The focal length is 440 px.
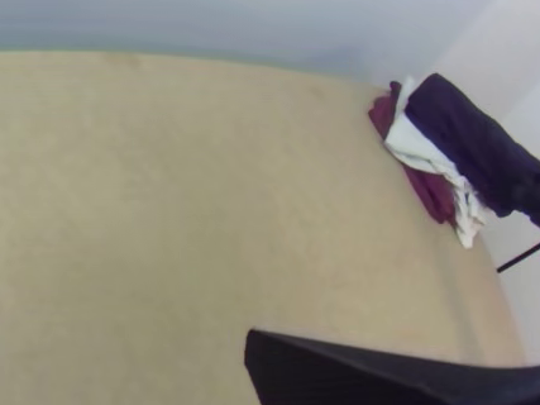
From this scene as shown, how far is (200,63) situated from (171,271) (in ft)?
0.972

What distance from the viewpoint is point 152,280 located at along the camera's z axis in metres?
0.338

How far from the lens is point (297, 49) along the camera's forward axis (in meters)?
0.816

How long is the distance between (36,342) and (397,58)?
1001mm

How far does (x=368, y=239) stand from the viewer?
540 millimetres

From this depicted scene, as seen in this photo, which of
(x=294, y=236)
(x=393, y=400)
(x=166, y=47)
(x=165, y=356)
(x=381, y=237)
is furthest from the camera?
(x=166, y=47)

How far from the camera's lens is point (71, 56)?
420 mm

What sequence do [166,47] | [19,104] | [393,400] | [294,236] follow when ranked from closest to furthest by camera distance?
[393,400]
[19,104]
[294,236]
[166,47]

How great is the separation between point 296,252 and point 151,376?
207 millimetres

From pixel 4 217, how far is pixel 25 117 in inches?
4.32

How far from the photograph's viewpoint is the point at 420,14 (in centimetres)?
88.9

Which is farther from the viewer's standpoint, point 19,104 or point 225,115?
point 225,115

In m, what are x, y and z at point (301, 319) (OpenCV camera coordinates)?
(0.034, 0.109, 0.411)

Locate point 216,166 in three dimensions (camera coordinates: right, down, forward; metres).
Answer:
(-0.054, -0.037, 0.449)

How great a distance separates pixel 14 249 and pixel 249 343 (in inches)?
9.90

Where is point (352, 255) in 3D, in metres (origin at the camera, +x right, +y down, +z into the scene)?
(0.098, 0.058, 0.505)

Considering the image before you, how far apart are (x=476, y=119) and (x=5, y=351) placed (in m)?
0.750

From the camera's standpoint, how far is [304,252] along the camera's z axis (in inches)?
18.07

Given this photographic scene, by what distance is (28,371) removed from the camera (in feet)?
0.802

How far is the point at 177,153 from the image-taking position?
42.7 cm

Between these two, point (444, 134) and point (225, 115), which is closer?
point (225, 115)

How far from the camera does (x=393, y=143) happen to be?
67.8 cm

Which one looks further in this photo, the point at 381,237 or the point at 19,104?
the point at 381,237
